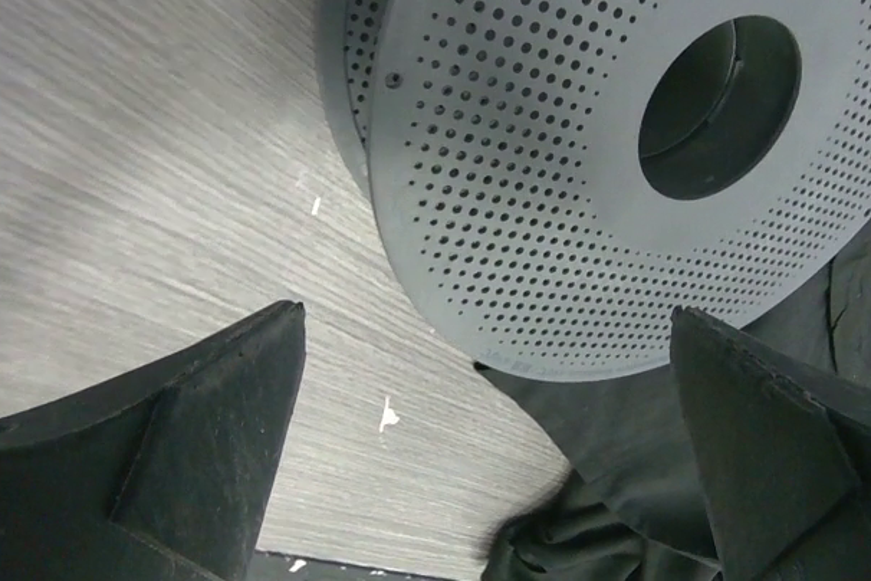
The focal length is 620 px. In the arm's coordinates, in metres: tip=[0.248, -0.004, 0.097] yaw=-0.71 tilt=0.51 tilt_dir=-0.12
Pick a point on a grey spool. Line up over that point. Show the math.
Grey spool: pixel (532, 19)
Going straight down, the gripper lands at: (462, 279)
Error right in the picture ~ 0.016 m
Error up in the picture ~ 0.064 m
Picture right, in the arm's axes = (cos(yaw), sin(yaw)) = (cos(-0.71), sin(-0.71)) = (0.758, -0.652)
Picture up, in the arm's axes = (-sin(yaw), cos(yaw)) = (0.652, 0.758)
Move = error right * picture right + error up * picture up = 0.016 * (0.758, -0.652) + 0.064 * (0.652, 0.758) = (0.054, 0.038) m
Goal = tip + move = (0.248, -0.004) + (0.054, 0.038) = (0.302, 0.034) m
Distance to move = sqrt(0.054**2 + 0.038**2) = 0.066 m
Already lined up (within 0.02 m)? 0.066 >= 0.02, so no
